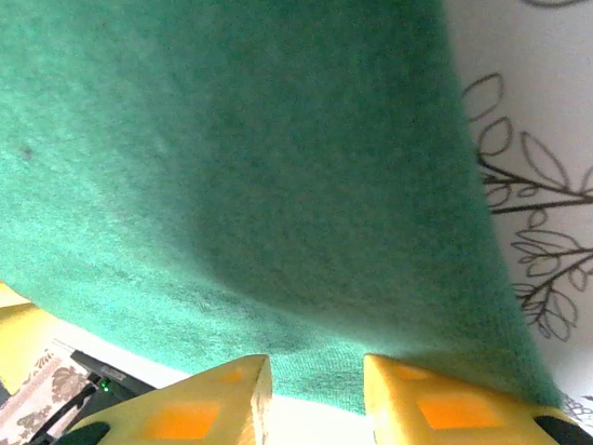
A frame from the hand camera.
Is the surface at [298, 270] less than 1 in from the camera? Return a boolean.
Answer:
false
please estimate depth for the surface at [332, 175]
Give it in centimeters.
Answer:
about 5.8 cm
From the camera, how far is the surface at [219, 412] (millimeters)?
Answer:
about 69 mm
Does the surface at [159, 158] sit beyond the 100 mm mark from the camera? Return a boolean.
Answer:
false
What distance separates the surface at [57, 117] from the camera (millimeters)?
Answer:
about 83 mm
